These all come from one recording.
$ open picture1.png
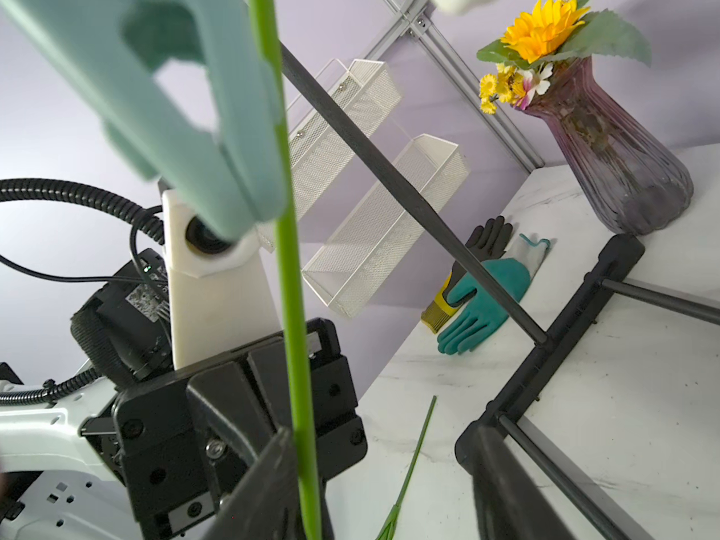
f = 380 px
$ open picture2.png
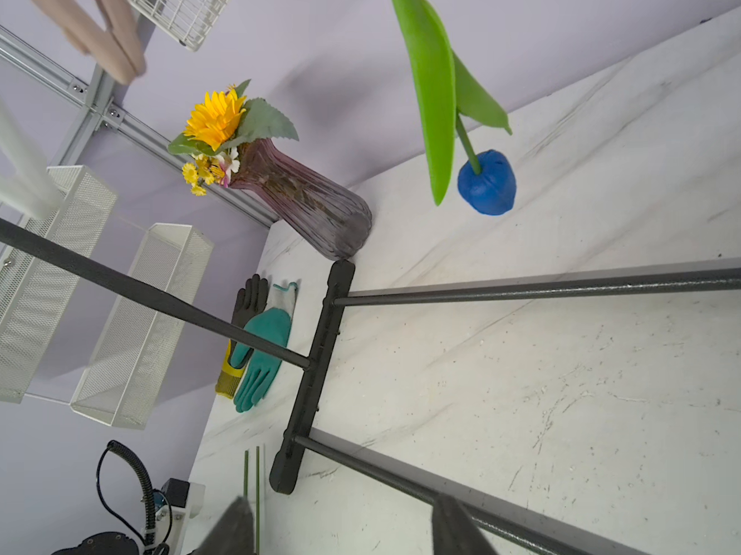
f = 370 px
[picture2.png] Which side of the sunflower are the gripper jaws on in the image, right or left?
Right
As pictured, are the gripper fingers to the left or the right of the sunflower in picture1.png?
Left
